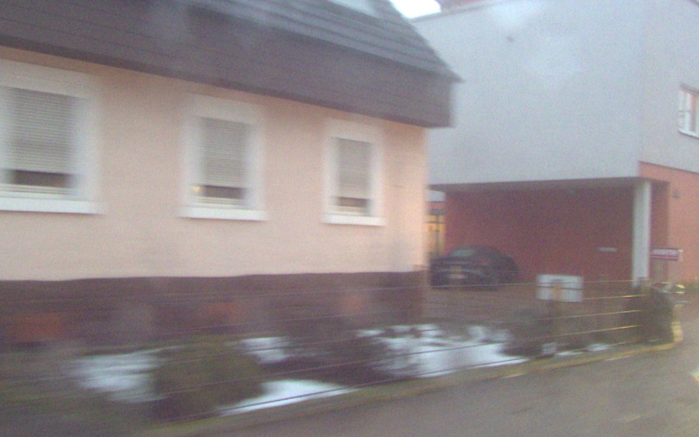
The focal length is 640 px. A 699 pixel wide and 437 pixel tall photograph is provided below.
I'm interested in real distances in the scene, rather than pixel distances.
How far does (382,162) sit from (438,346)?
3947mm

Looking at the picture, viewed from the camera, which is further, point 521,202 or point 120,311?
point 521,202

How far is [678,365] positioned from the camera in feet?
25.8

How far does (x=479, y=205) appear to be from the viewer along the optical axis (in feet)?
76.6

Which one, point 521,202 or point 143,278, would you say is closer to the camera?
point 143,278

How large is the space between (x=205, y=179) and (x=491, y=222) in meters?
16.0

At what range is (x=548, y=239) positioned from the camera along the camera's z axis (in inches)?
869

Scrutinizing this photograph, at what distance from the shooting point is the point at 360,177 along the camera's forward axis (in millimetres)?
10821

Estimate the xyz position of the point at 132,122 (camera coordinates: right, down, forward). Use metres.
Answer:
(-2.75, -1.17, 7.96)

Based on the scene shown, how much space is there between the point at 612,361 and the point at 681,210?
13166mm

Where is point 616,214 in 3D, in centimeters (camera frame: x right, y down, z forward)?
(817, -9, 2108)

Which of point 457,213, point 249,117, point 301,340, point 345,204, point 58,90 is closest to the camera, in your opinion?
point 301,340

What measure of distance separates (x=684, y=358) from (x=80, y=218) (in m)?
7.59

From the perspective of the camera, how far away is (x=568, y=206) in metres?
21.8

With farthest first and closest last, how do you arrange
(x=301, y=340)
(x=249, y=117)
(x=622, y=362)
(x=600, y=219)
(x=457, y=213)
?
(x=457, y=213) → (x=600, y=219) → (x=249, y=117) → (x=622, y=362) → (x=301, y=340)

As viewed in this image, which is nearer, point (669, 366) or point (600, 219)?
point (669, 366)

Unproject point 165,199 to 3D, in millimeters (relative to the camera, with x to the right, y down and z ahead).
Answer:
(-2420, -246, 8271)

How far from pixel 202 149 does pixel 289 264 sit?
2183 millimetres

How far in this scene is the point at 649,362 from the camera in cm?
790

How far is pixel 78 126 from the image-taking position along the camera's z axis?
7.45m

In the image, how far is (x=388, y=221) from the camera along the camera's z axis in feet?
36.9

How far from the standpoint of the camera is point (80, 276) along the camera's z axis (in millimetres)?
7426

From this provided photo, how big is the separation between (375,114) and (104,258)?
5278 mm
